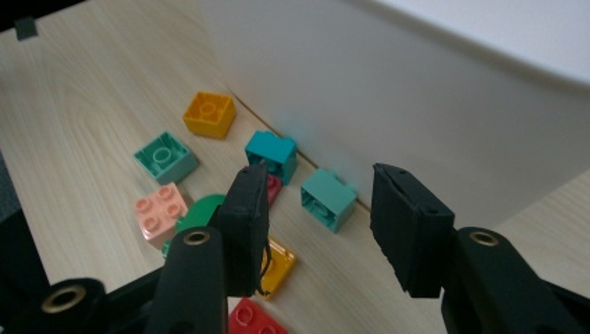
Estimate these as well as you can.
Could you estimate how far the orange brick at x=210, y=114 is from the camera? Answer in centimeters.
24.6 cm

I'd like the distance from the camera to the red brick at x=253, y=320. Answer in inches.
6.3 in

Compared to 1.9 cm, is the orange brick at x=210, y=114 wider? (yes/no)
yes

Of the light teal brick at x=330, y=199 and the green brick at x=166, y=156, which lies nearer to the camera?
the light teal brick

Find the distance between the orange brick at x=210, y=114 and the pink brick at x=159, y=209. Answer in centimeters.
8.6 cm

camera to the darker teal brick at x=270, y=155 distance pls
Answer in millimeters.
208 mm

